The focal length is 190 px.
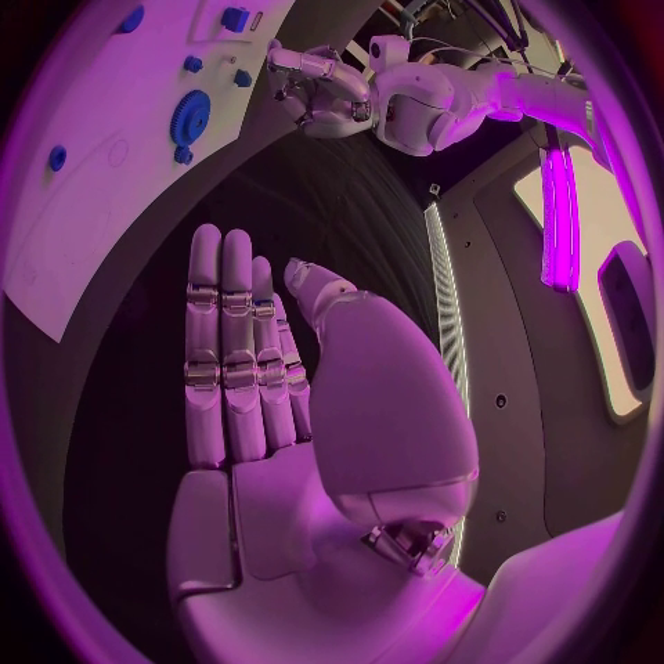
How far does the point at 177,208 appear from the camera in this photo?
0.237 meters

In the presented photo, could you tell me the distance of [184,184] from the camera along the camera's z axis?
0.713 ft

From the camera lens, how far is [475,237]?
1.624 meters

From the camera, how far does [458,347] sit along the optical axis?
133.5 cm

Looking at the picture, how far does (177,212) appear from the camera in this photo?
245 mm

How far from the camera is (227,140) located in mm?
248
